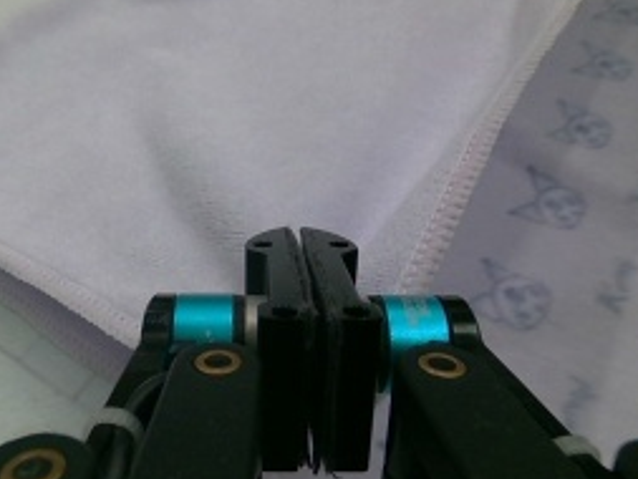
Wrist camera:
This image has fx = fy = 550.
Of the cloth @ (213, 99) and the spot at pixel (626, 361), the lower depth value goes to the spot at pixel (626, 361).
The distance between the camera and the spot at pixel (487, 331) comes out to 18.9 centimeters.
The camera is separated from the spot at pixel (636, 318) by 19.9 centimeters.
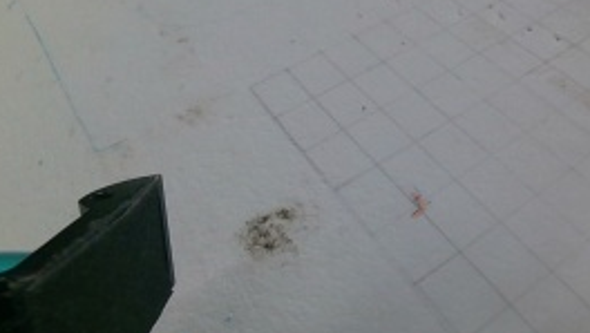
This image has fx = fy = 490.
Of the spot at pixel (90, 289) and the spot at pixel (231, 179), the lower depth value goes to the spot at pixel (90, 289).
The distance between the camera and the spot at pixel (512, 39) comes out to 22.7 centimeters.
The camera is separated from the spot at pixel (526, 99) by 20.2 centimeters.
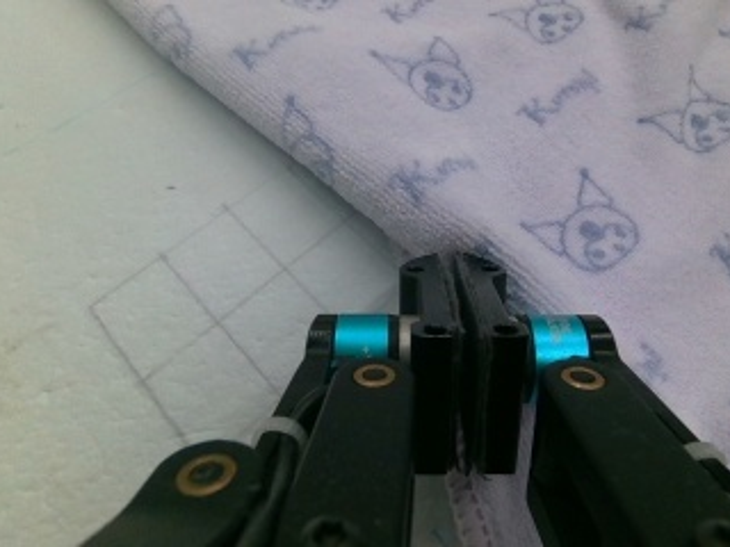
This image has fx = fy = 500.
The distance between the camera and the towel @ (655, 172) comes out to 11.7 centimeters.
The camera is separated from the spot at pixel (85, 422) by 10.8 centimeters.
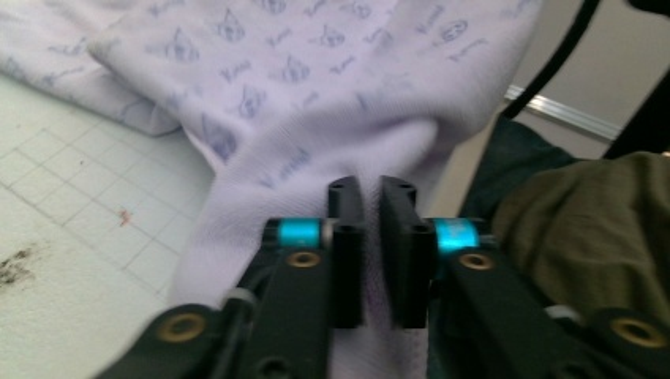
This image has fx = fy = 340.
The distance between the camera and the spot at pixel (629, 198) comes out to 24.4 centimeters.
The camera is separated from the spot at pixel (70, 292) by 16.7 centimeters.
